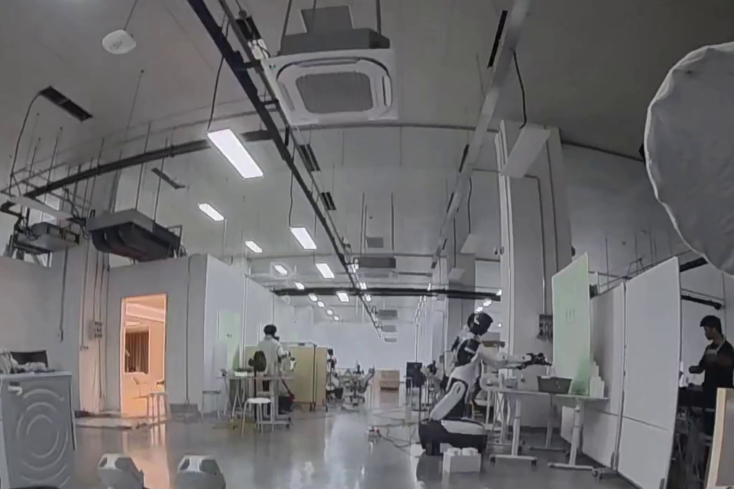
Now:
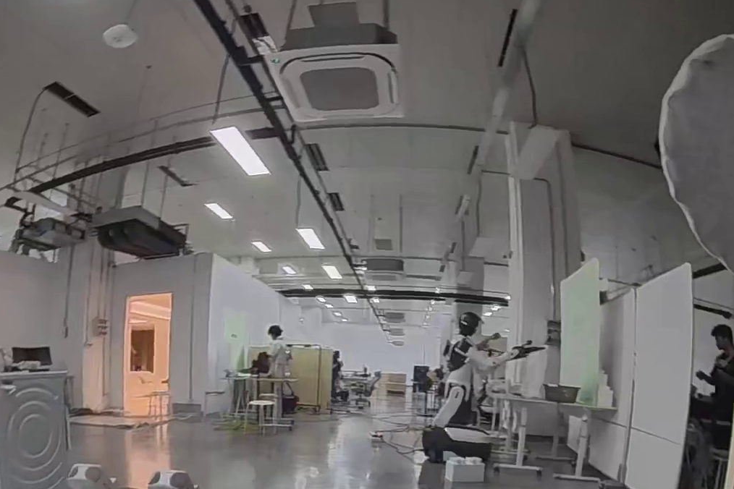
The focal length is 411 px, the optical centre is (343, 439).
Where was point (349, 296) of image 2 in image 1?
[342, 294]
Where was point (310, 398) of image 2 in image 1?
[305, 395]
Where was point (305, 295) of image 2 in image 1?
[298, 294]
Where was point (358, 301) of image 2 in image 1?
[350, 299]
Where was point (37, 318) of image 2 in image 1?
[32, 322]
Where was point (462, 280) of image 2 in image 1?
[453, 276]
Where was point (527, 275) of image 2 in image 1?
[518, 270]
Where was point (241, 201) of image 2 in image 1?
[233, 202]
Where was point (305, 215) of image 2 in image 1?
[297, 215]
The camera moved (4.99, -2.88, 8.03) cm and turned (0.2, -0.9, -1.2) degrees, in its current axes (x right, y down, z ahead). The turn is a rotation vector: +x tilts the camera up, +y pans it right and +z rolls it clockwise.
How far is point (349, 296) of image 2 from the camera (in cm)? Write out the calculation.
Match in image 1: (342, 294)
Lens distortion: small
With the camera's turn undone = (342, 294) rotated by (-0.2, 0.9, 1.2) degrees = (351, 296)
Disparity in x = 351 - 349 = 2 px, too small to triangulate
Depth ≈ 701.3 cm
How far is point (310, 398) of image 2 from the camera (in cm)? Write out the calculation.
Match in image 1: (305, 395)
Lens distortion: small
With the camera's turn undone = (305, 395) rotated by (-0.2, 0.9, 1.2) degrees = (312, 396)
Disparity in x = 312 - 310 = 2 px, too small to triangulate
Depth ≈ 692.2 cm
